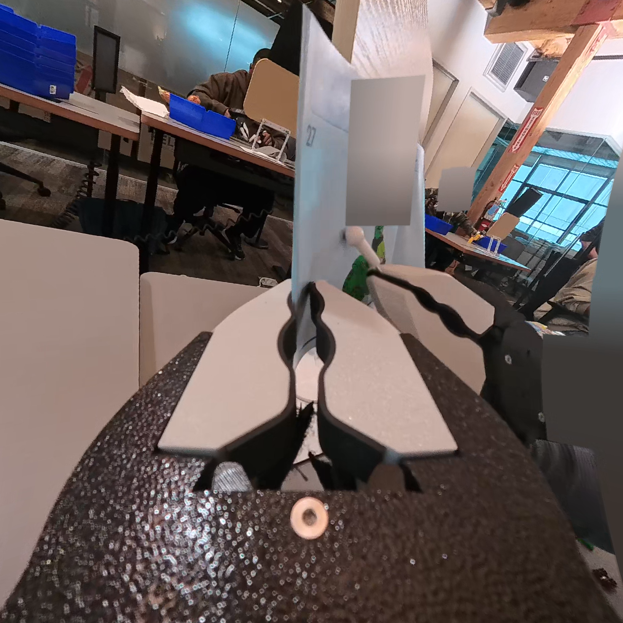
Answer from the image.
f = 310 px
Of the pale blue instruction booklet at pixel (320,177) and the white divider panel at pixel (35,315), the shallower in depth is the pale blue instruction booklet.
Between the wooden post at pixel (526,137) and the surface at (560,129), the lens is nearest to the wooden post at pixel (526,137).
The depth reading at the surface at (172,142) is 2.981 m.
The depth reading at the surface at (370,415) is 0.071 m.
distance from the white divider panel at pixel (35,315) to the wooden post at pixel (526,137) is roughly 4.399 m
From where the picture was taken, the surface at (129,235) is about 1.736 m away.
